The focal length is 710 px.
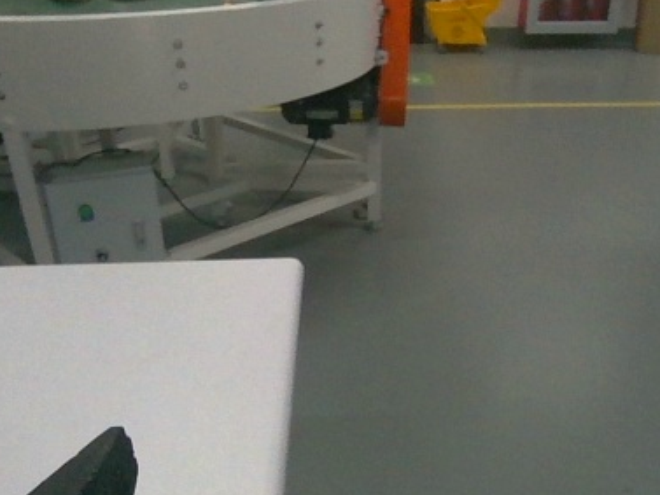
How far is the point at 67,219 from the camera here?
171.9 centimetres

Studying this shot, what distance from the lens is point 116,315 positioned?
0.621 metres

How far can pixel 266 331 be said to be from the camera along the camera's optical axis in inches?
23.07

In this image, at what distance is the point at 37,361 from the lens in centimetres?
56.4

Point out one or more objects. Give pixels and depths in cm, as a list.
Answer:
- white table (25, 385): 53.7 cm

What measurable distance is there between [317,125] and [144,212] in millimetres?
699

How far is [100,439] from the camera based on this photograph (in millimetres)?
94

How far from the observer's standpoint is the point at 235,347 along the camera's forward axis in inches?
22.29

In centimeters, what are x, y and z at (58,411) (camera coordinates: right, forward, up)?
(-19.3, 50.8, -11.8)

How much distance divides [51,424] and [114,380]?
0.056 m

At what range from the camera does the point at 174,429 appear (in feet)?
1.581

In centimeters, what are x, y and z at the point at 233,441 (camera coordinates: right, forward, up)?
(-6.4, 46.7, -13.0)

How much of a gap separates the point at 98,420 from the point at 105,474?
43.7 cm

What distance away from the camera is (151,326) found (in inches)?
23.75

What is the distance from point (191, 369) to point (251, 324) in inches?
2.83
